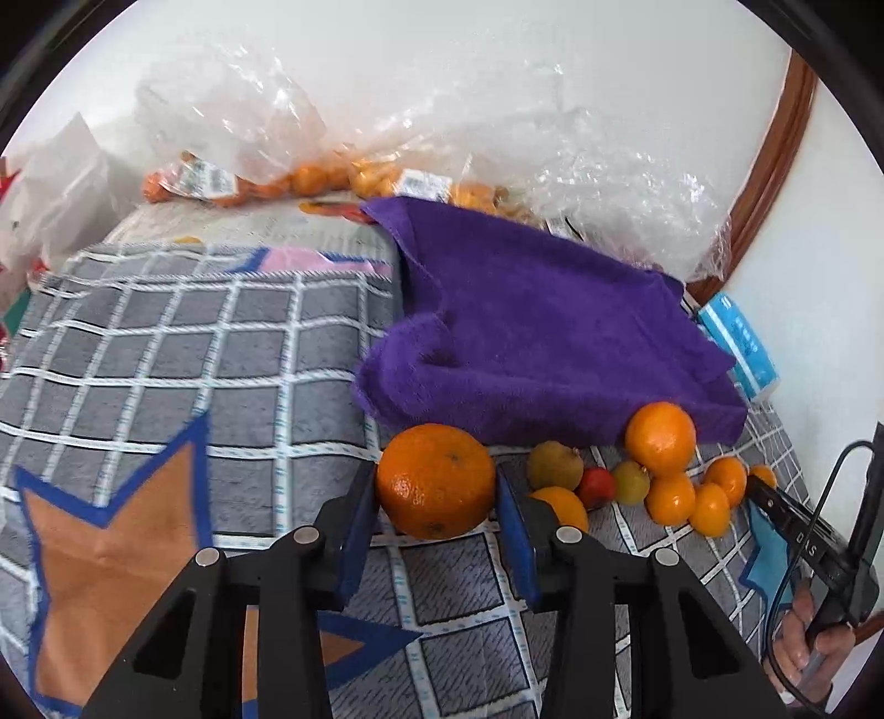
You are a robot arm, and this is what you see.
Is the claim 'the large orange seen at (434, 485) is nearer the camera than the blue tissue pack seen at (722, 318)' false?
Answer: no
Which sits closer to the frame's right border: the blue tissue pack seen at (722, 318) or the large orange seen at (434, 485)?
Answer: the blue tissue pack
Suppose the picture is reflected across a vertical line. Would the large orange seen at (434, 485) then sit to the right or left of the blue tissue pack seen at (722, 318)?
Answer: right
